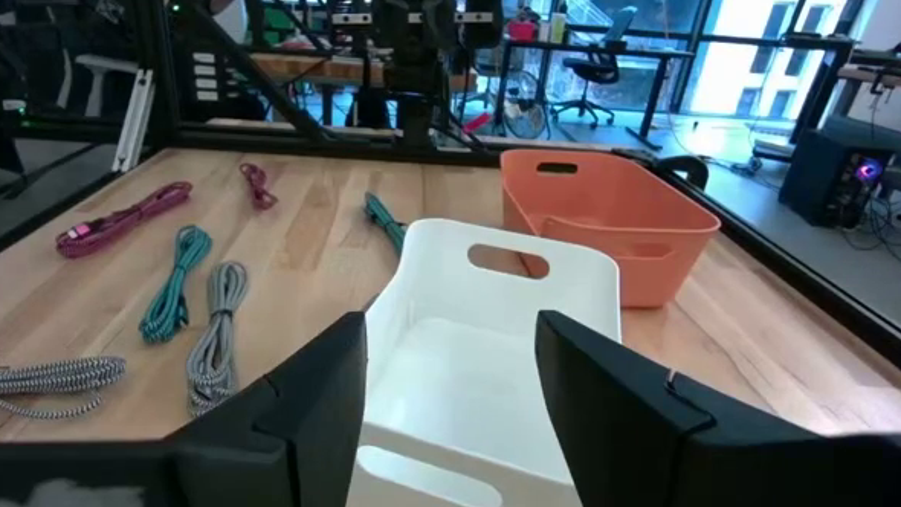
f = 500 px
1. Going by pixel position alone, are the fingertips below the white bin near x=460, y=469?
no
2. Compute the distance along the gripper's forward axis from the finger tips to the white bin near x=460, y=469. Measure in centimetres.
4.7
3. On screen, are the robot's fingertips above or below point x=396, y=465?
above
